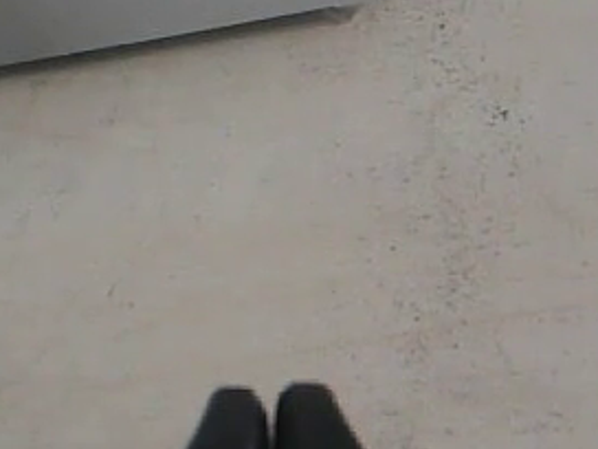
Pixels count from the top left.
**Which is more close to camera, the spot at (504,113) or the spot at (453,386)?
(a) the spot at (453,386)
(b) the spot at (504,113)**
a

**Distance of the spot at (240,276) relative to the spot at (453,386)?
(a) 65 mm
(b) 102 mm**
a

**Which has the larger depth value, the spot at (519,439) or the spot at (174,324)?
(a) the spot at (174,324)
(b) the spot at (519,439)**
a

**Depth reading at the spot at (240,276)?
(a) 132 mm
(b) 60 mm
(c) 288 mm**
c

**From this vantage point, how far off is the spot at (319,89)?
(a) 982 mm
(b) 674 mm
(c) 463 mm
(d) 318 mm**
d

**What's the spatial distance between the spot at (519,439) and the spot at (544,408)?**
9 mm

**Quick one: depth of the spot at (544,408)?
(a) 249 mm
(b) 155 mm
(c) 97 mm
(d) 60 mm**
a

